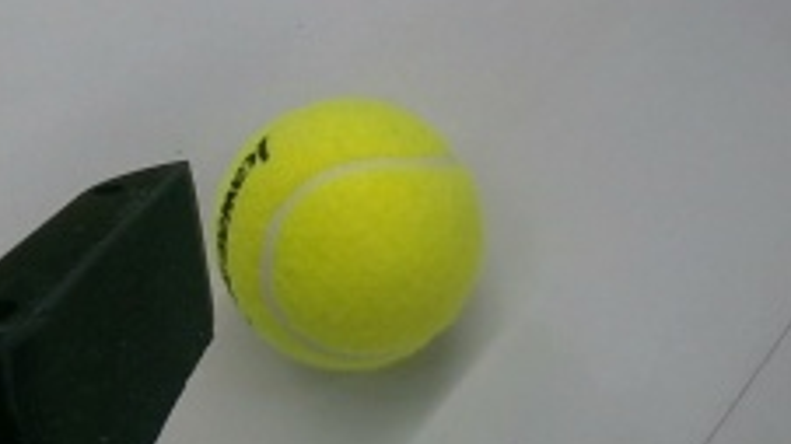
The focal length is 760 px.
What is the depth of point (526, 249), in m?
0.235
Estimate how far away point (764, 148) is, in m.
0.266
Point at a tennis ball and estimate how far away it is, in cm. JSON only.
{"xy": [348, 208], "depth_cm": 16.3}
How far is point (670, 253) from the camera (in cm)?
24.1
